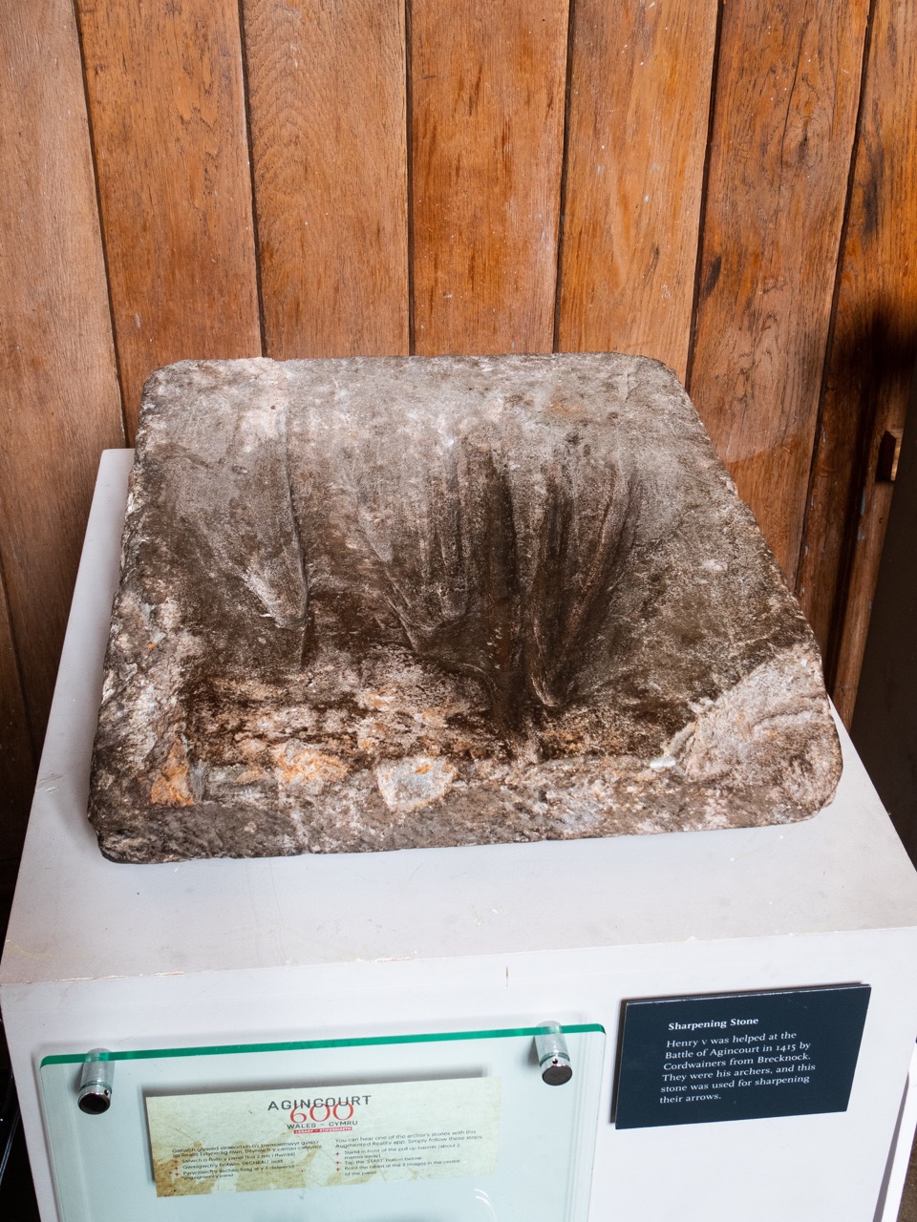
> Roughly how long would you say the black information sign at <738, 1056> is? Round it.
About 0.15 metres
> Need the large stone block at <445, 618>'s length. Round it.
About 0.43 metres
> Camera distance of the paper label behind glass at <323, 1137>? Round it.
About 1.09 metres
